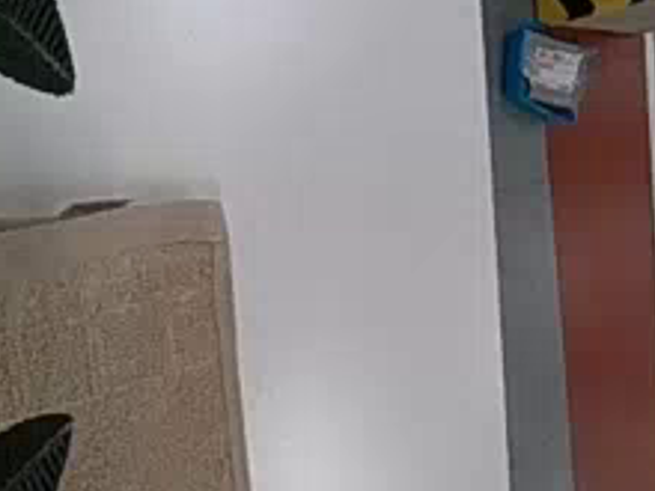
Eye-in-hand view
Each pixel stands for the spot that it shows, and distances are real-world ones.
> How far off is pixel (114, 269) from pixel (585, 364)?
230 centimetres
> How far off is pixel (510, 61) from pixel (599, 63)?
68 centimetres
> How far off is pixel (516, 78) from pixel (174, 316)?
178 centimetres
